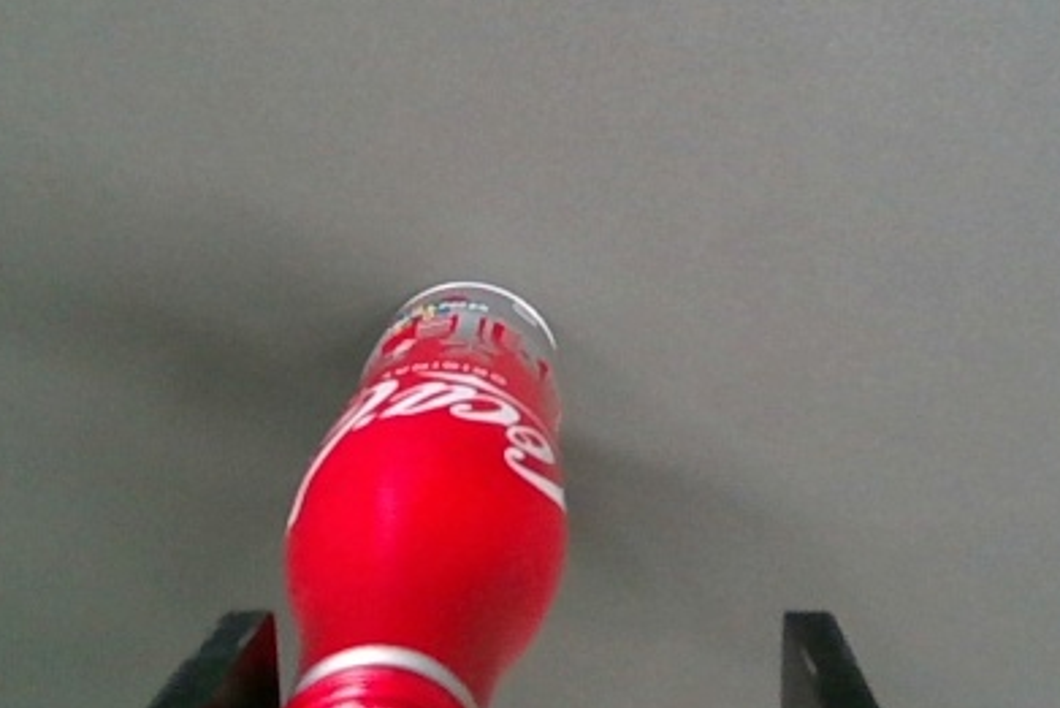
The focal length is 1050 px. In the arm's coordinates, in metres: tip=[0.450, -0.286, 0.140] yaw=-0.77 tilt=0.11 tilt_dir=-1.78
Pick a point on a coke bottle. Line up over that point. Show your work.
Coke bottle: pixel (426, 535)
Spot straight below the gripper: (516, 645)
Error right in the image ≈ -0.012 m
Error up in the image ≈ 0.018 m
Image right, in the arm's axes = (cos(yaw), sin(yaw)) = (cos(-0.77), sin(-0.77)) = (0.718, -0.696)
Image up, in the arm's axes = (-sin(yaw), cos(yaw)) = (0.696, 0.718)
Move = error right * image right + error up * image up = -0.012 * (0.718, -0.696) + 0.018 * (0.696, 0.718) = (0.004, 0.021) m
New position = tip + move = (0.450, -0.286) + (0.004, 0.021) = (0.454, -0.265) m
Distance to move = sqrt(0.004^2 + 0.021^2) = 0.021 m
Lined up before the move (within 0.02 m)? 0.021 >= 0.02, so no
